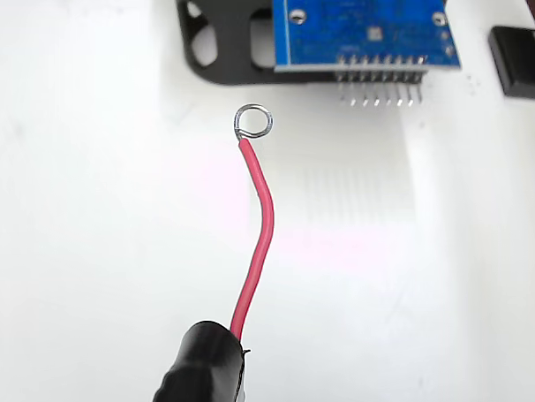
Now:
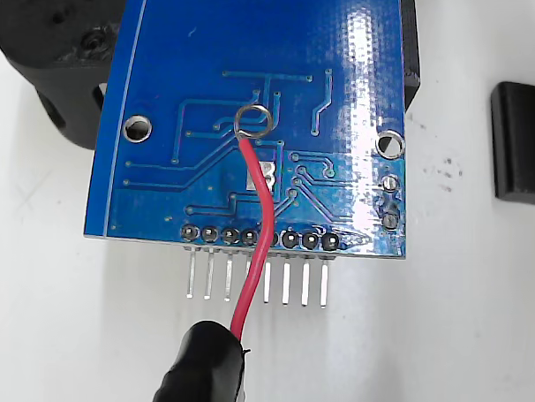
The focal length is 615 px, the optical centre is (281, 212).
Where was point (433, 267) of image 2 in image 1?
[473, 136]
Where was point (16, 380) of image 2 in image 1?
[179, 241]
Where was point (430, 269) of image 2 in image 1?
[472, 137]
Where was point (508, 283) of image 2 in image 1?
[526, 144]
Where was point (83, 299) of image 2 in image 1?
[234, 175]
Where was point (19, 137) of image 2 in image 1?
[167, 82]
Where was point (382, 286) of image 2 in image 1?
[444, 148]
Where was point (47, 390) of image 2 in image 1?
[208, 243]
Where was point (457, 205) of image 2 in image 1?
[481, 101]
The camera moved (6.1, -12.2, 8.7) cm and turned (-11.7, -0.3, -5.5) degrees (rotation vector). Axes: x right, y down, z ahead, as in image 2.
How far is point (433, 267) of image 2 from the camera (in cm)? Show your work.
Match in image 1: (473, 136)
Lens distortion: too large to triangulate
Estimated depth ~ 23.3 cm
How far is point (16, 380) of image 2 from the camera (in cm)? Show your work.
Match in image 1: (179, 241)
Lens distortion: too large to triangulate
Estimated depth ~ 21.8 cm
